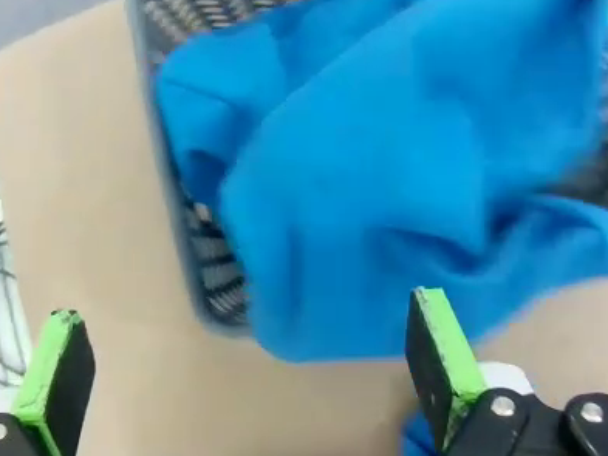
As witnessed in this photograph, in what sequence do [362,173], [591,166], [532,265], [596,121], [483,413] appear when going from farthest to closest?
[591,166] > [532,265] > [596,121] > [362,173] > [483,413]

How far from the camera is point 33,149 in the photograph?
429 mm

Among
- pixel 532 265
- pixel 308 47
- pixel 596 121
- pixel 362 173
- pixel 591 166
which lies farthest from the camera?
pixel 591 166

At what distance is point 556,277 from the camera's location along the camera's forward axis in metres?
0.267

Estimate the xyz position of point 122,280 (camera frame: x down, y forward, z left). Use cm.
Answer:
(4.2, 41.7, 13.9)

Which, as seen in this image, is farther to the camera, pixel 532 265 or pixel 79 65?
pixel 79 65

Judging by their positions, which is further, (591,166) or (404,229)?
(591,166)

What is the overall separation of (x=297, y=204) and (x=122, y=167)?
0.263m

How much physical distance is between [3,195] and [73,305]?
0.374 ft

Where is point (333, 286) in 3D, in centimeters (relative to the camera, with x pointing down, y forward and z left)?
(2.2, 21.2, -1.1)

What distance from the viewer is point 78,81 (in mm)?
426

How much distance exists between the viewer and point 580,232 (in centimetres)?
26.0

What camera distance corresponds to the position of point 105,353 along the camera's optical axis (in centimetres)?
41.7

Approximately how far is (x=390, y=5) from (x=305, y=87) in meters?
0.116

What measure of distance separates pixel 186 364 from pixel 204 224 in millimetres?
150

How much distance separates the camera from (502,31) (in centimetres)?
22.5

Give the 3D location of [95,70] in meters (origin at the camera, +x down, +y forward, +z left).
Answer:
(-0.128, 0.425, 0.170)

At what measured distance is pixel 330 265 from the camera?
0.678 feet

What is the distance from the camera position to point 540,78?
23.2cm

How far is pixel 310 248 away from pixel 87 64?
320 millimetres

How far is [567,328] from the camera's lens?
15.06 inches

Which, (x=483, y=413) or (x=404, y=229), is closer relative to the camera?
(x=483, y=413)

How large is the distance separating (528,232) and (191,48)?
20.3 cm
